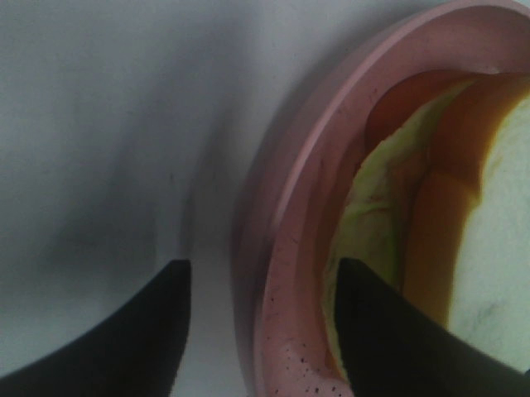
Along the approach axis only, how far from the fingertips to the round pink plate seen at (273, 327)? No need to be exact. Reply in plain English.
The axial distance from the jaws to the round pink plate seen at (273, 327) is 3 centimeters.

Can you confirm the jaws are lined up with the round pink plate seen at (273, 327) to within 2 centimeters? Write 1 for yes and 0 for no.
0

